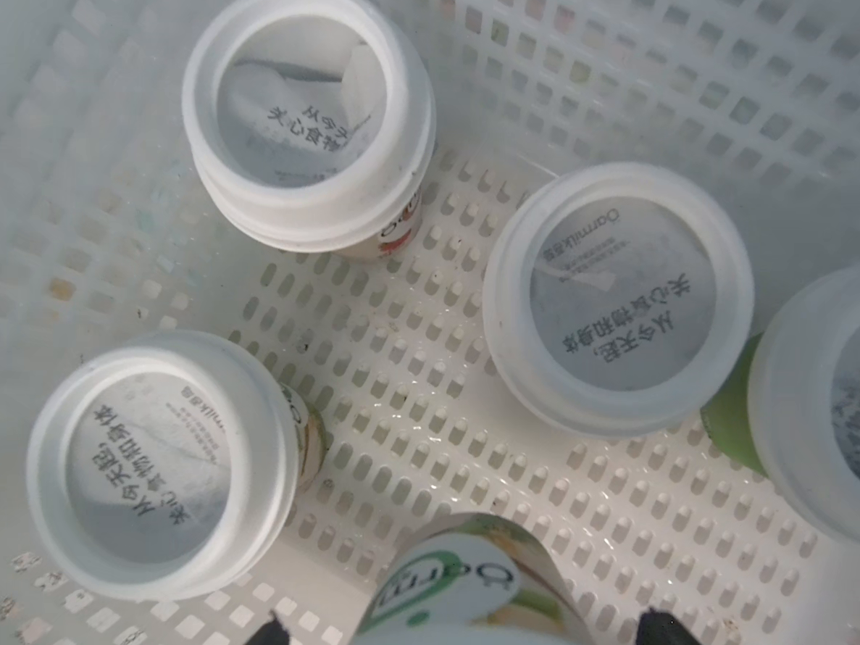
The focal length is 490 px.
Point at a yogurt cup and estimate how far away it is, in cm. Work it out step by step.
Location: (174, 451)
Opposite edges: (61, 384), (265, 551)
Size in the image = √((265 − 61)² + (551 − 384)²) = 264 px
Physical size ≈ 7.2 cm
Depth = focal length × physical size / size in the image = 490 × 7.2 / 264 = 13.4 cm
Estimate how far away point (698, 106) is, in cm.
17.6
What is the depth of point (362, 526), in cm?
21.0
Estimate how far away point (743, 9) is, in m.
0.143
